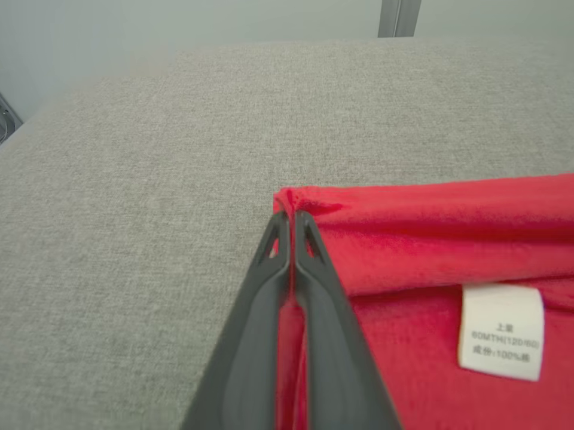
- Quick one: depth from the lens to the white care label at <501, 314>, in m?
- About 0.102 m from the camera.
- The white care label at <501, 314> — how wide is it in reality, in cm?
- Just about 2.7 cm.
